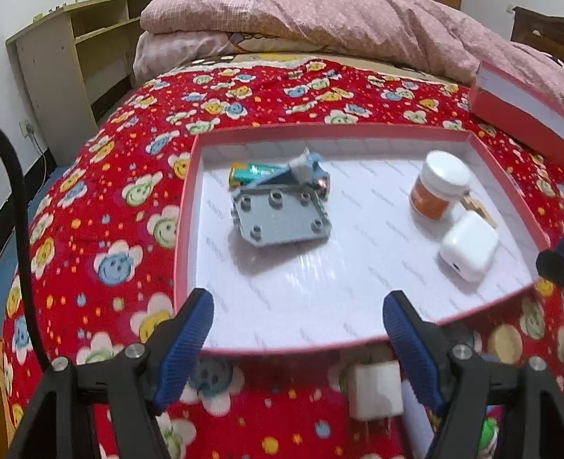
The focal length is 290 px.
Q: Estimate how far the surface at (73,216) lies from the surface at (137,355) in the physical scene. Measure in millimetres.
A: roughly 200 millimeters
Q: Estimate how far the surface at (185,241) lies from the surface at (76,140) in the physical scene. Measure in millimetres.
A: roughly 1327 millimeters
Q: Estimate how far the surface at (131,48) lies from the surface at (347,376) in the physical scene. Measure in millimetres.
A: roughly 2243 millimeters
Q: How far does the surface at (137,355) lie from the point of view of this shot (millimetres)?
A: roughly 72 millimeters
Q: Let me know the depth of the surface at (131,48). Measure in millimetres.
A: roughly 1523 millimeters
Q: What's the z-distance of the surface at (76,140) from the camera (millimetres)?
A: roughly 1034 millimeters
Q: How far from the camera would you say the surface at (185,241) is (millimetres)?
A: roughly 169 millimeters
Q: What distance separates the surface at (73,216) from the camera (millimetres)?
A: roughly 203 millimeters
